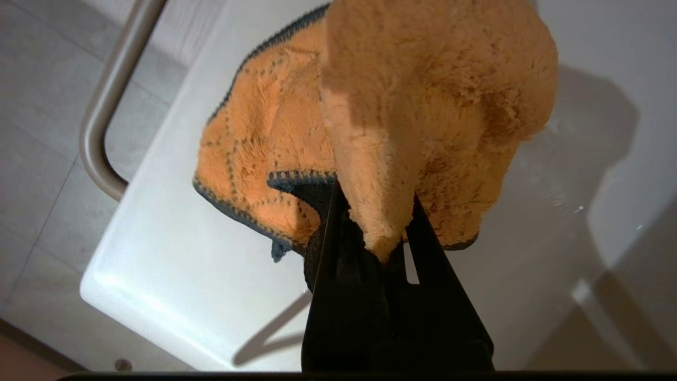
1. From the camera, how far is the point at 255,253? I need it in m. Round it.
0.18 m
2. The counter @ 159,238 is how far from the camera? I need it in m. Round it.
0.18 m
3. How far is it from the counter @ 159,238 over to the point at 623,52? I need it in m. Round it.
0.25 m
4. depth of the point at 623,52
I need it in m. Round it.
0.16 m
5. Where along the depth axis is the point at 218,229, counting from the camera? I need it in m. Round it.
0.18 m
6. Please report the distance between the lens and the point at 593,161. I need it in m. Round it.
0.17 m
